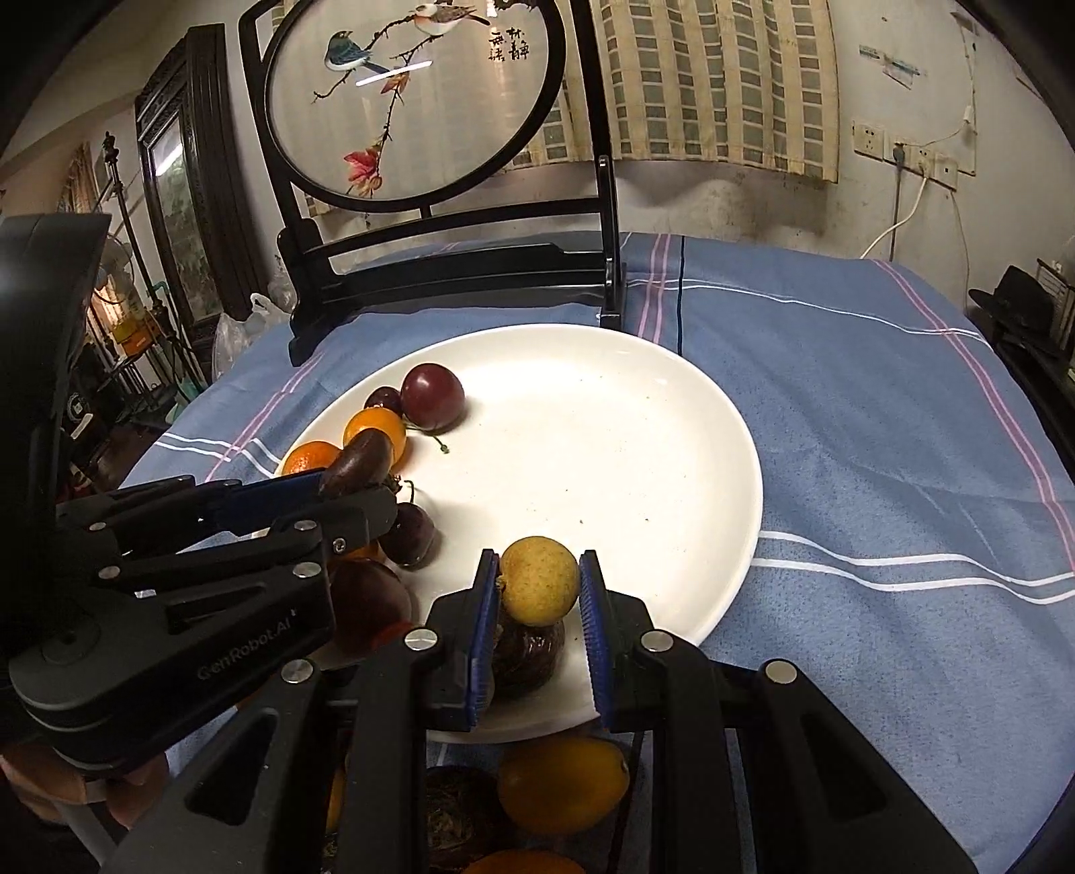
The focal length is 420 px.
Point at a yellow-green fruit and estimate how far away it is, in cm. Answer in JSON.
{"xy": [539, 569], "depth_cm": 10.8}
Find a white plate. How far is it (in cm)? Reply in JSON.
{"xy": [591, 438], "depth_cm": 22.9}
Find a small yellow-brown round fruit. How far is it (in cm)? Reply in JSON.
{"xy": [562, 784], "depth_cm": 9.3}
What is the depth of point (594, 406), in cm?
24.5
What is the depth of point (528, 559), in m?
0.110
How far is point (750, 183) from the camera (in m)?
0.722
